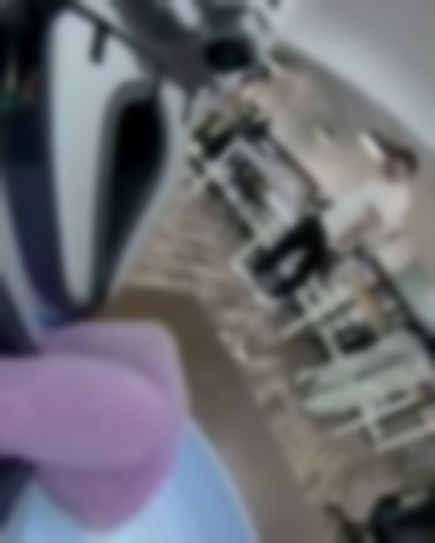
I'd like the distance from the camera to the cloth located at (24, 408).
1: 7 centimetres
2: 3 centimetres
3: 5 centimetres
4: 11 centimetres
1
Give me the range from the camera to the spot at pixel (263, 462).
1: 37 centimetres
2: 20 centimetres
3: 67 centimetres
2
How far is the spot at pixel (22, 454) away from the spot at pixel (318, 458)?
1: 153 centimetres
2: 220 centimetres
2
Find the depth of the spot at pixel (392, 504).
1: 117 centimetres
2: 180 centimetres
1
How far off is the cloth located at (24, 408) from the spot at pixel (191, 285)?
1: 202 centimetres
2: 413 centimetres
1
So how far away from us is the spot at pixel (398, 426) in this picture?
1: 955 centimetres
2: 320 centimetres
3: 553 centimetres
2
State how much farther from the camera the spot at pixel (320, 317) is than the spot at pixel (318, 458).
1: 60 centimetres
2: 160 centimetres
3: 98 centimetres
2
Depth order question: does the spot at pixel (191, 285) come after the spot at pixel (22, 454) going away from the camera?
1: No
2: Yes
2
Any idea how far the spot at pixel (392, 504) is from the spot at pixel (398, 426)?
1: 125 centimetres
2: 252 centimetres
2
